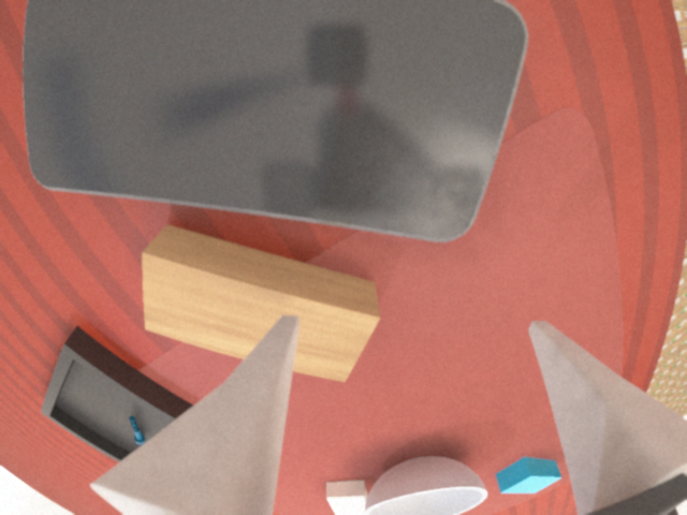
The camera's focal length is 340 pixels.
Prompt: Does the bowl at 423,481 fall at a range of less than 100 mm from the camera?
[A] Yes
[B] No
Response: B

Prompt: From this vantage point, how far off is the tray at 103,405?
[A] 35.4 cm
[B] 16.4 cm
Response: B

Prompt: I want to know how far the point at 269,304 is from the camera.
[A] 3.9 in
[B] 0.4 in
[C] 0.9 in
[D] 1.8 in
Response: A

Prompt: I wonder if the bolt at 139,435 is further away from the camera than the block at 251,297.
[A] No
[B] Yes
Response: B

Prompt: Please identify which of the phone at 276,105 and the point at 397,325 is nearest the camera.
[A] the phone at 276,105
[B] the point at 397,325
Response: A

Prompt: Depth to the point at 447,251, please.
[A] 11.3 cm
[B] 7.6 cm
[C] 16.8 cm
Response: A

